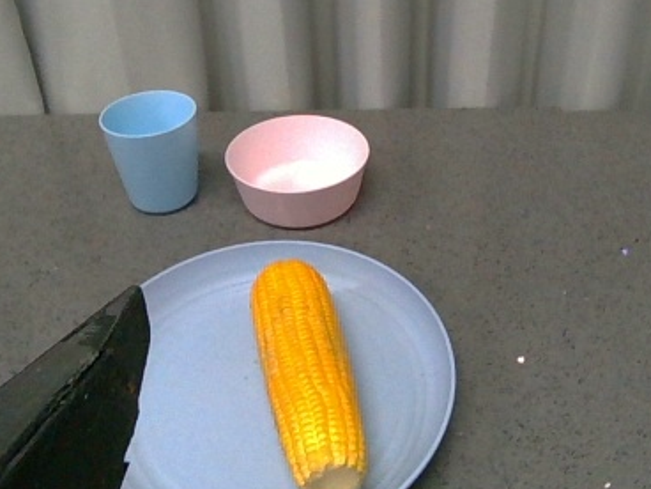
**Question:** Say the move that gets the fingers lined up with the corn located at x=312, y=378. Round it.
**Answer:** Left: 4 cm; down: 22 cm

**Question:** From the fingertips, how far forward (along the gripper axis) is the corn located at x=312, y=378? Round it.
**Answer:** 19 cm

